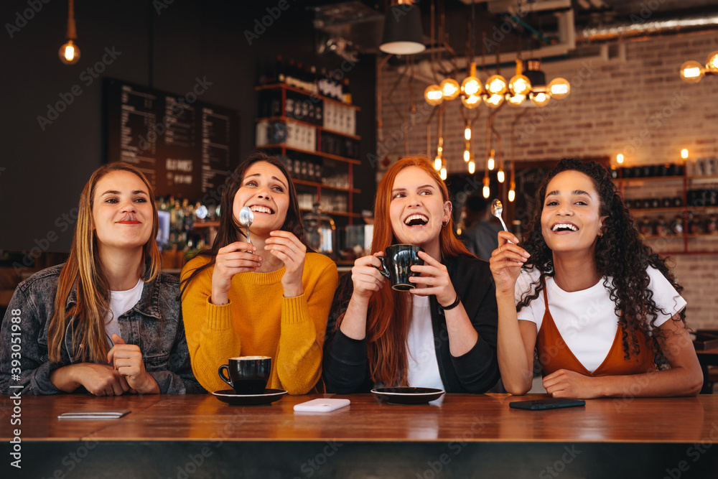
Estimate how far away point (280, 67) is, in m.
6.559
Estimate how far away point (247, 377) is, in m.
1.509
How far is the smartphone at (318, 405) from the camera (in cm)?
139.1
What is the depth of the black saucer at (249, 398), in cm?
148.3
